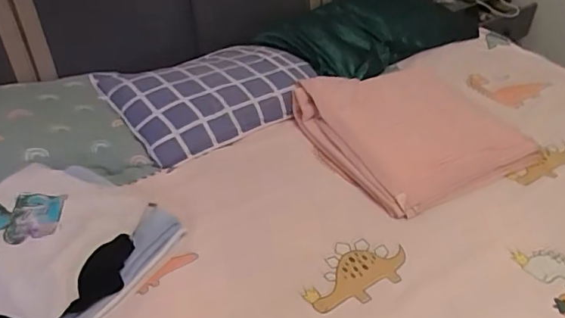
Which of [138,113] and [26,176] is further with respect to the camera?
[138,113]

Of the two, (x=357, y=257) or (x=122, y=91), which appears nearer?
(x=357, y=257)

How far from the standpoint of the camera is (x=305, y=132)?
1.29 meters

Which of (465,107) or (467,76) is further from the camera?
(467,76)

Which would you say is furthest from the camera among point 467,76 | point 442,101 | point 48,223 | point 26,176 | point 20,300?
point 467,76

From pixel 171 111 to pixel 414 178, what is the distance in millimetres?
612

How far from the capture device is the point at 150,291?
0.92m

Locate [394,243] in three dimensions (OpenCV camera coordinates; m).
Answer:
(0.228, 0.172, 1.016)

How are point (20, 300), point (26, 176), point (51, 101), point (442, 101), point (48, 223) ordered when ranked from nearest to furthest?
1. point (20, 300)
2. point (48, 223)
3. point (26, 176)
4. point (51, 101)
5. point (442, 101)

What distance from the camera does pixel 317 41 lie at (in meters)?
1.50

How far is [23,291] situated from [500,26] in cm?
199.9

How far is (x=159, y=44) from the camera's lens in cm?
174.6

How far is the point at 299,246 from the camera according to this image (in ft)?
3.35

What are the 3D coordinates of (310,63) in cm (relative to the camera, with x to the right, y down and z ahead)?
(8.1, -27.6, 145.0)

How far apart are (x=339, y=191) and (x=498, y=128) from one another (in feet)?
1.66

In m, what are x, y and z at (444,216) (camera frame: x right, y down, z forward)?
(0.348, 0.123, 1.073)

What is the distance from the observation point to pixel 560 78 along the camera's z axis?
160.5cm

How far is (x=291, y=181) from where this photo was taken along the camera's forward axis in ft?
3.83

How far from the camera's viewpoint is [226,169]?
1.20m

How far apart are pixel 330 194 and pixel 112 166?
51.5 cm

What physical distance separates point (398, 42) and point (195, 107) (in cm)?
71.8

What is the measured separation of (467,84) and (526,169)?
392 millimetres

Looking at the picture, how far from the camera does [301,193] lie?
1.14 m
